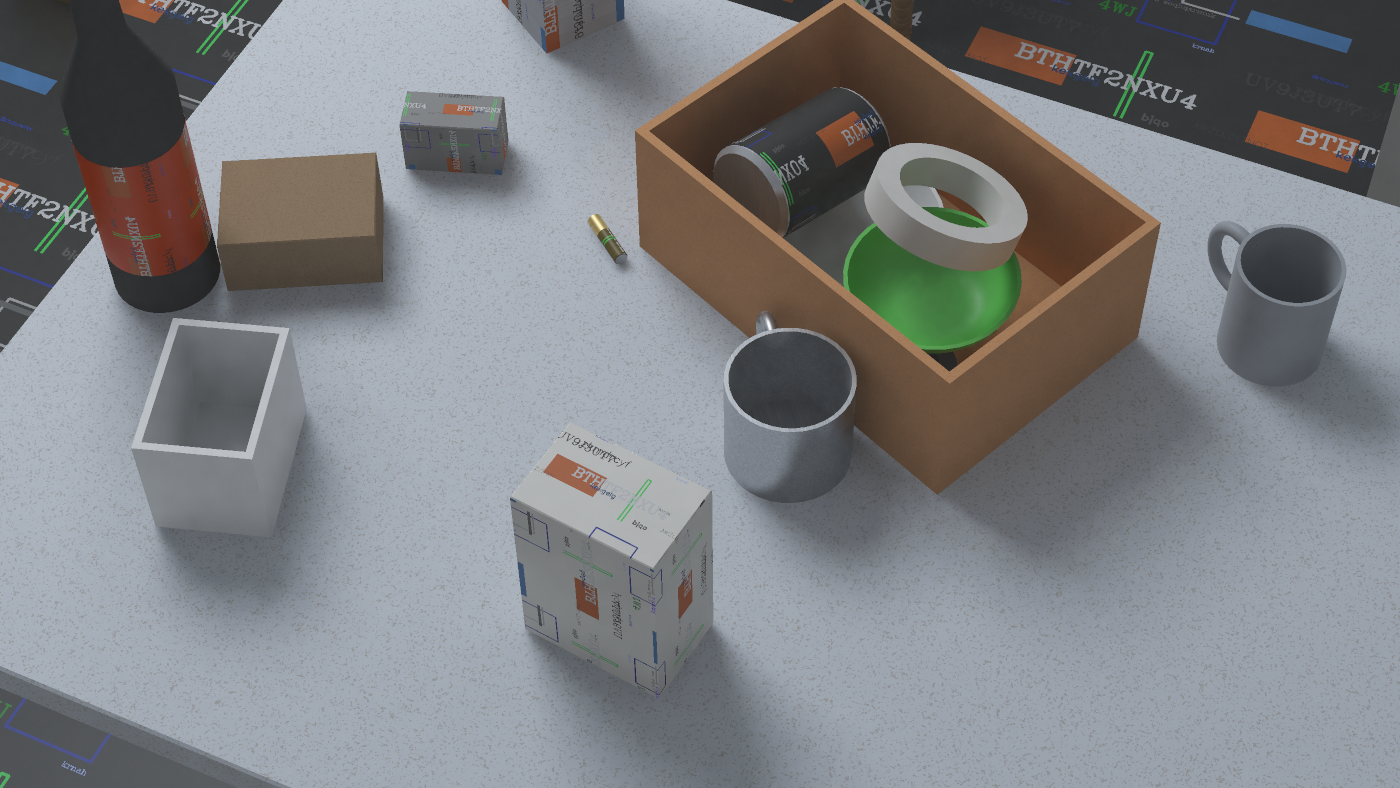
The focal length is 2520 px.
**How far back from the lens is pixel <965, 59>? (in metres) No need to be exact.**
3.2

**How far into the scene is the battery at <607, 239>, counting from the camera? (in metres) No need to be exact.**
1.8

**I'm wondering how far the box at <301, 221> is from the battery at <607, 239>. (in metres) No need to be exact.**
0.2

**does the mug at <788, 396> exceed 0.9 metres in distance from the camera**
Yes.

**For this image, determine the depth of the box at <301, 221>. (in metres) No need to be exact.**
1.8

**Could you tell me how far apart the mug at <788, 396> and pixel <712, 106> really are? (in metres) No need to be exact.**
0.2

